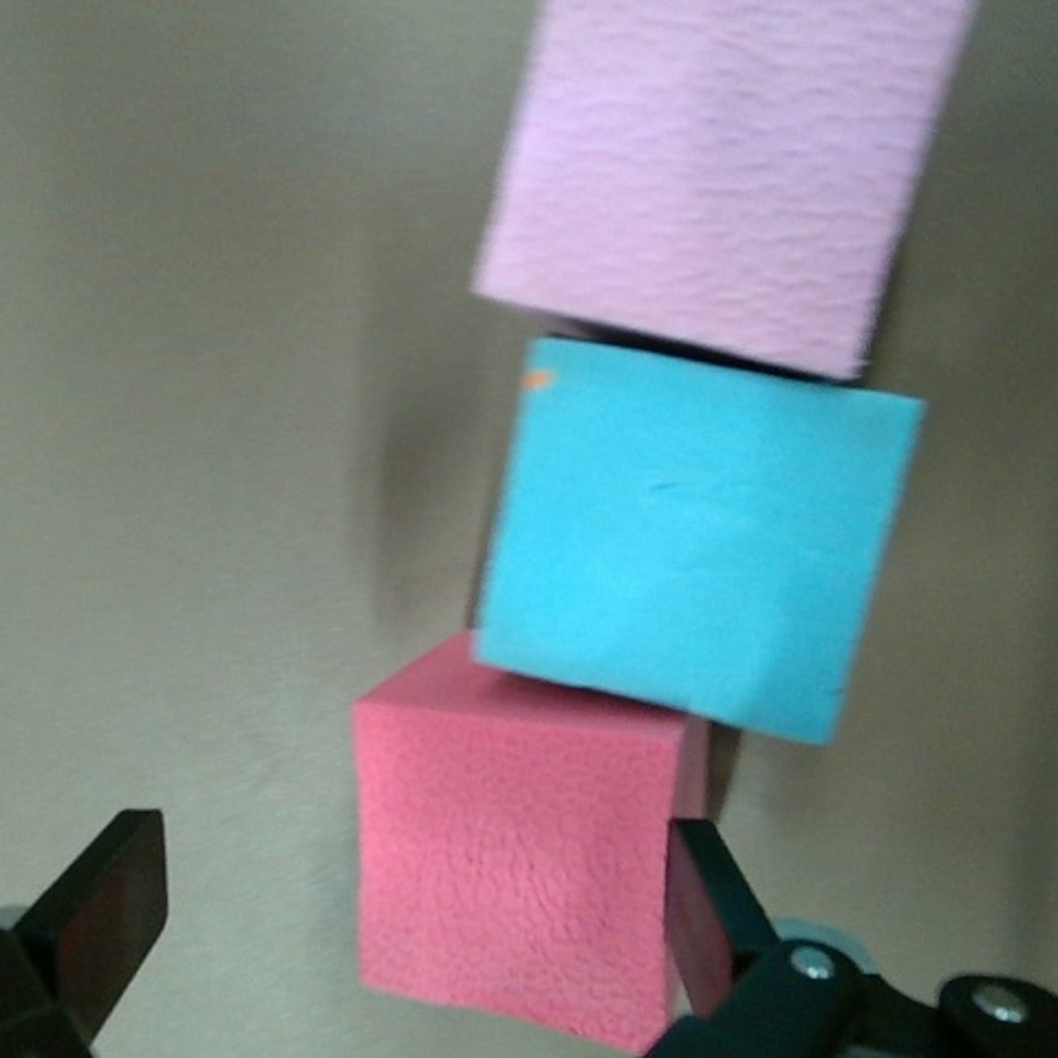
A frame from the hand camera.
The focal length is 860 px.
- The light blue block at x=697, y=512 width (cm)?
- About 6.2 centimetres, judging by the image.
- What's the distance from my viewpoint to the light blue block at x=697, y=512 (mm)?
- It's about 141 millimetres away.
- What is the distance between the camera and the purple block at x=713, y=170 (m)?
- The camera is 0.129 metres from the purple block at x=713, y=170.
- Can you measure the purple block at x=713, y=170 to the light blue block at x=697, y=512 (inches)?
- I'd say 2.1 inches.
